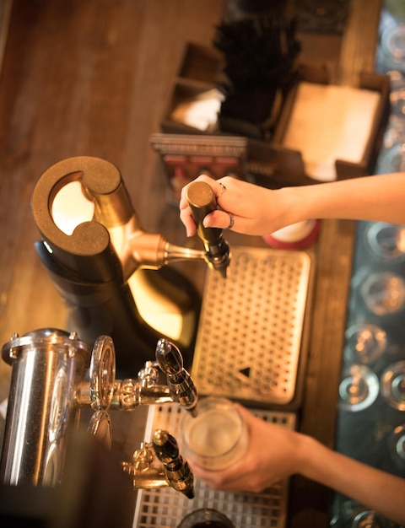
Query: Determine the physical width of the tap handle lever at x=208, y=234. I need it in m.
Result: 0.03
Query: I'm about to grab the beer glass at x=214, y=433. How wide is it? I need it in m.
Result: 0.09
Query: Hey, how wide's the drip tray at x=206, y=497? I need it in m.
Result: 0.19
